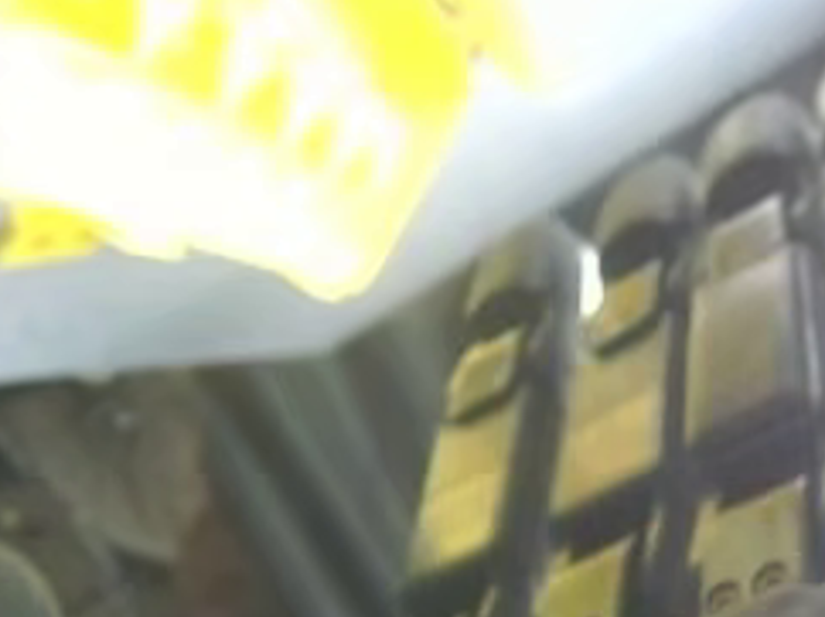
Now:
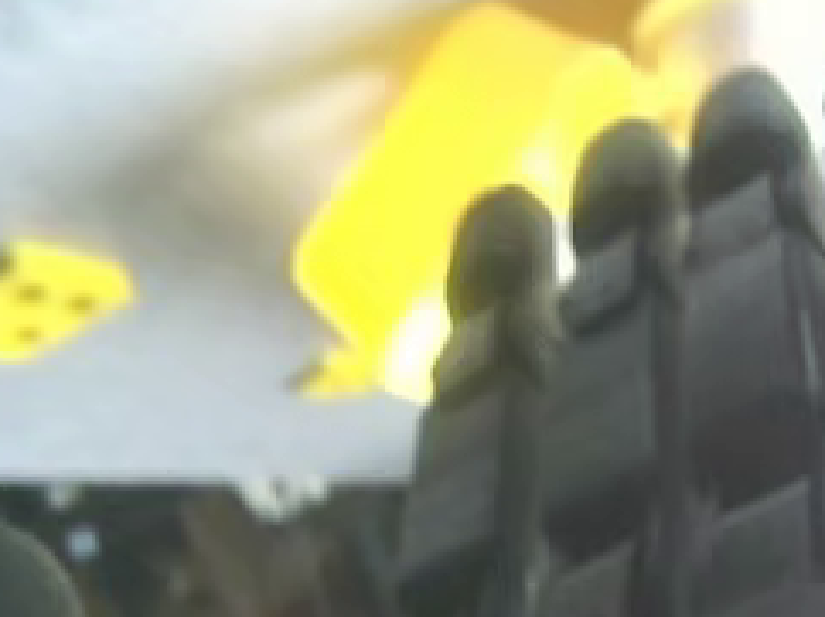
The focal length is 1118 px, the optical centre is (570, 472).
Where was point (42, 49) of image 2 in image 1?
out of view
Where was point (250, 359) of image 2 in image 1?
out of view
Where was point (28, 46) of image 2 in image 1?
out of view
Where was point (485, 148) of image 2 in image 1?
out of view
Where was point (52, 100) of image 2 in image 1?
out of view
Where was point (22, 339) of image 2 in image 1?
out of view
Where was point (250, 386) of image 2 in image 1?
out of view
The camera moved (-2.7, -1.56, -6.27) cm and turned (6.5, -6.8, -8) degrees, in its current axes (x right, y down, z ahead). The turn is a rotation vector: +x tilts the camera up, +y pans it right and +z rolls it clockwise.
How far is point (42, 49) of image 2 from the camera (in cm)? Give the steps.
In image 1: out of view, so can't triangulate
Estimated depth ≈ 21.6 cm
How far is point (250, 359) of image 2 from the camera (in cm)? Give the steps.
In image 1: out of view, so can't triangulate
Estimated depth ≈ 40.3 cm
